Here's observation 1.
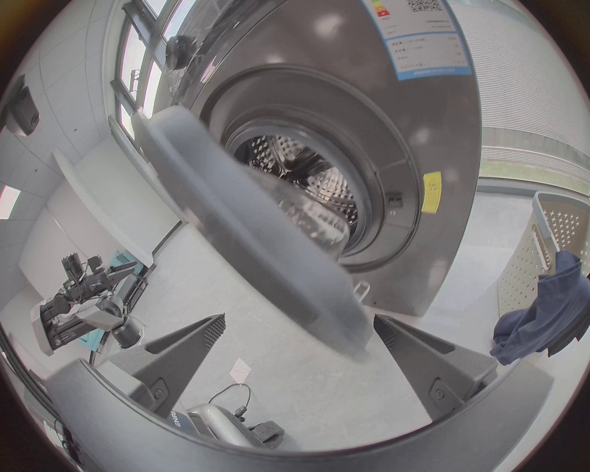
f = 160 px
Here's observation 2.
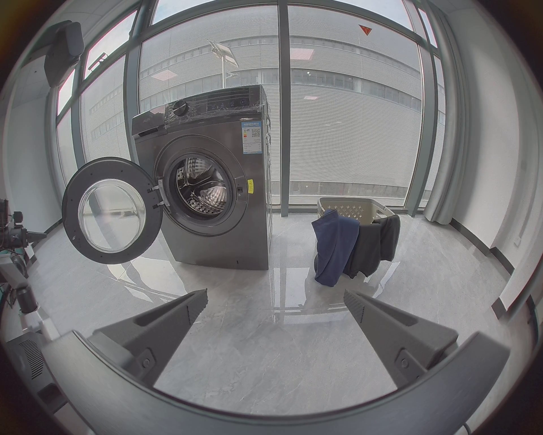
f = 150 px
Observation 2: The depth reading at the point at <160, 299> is fifty-eight centimetres.
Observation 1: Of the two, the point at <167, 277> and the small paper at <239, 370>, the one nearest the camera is the small paper at <239, 370>.
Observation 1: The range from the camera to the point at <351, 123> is fourteen centimetres.
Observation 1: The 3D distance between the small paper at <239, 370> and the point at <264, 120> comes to eighty-four centimetres.
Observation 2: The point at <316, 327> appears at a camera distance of fifty centimetres.
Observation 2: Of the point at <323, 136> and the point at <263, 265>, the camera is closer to the point at <263, 265>.
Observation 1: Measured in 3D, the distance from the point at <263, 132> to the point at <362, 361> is sixty-four centimetres.
